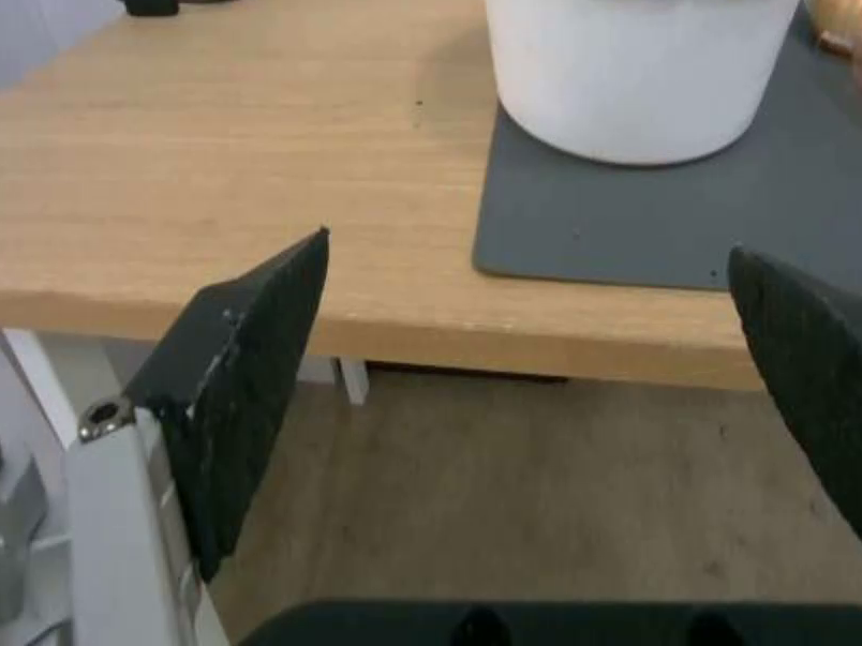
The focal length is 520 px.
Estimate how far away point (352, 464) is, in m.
1.141
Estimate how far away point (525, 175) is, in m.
0.341
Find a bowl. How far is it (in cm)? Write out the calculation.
Position in the image: (627, 63)
Opposite edges: (489, 30), (792, 15)
Span in pixels = √((792 - 489)² + (30 - 15)²) = 303 px
Real span ≈ 18.1 cm
Depth = focal length · real span / span in pixels = 520 · 18.1 / 303 = 31.1 cm
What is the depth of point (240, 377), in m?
0.088
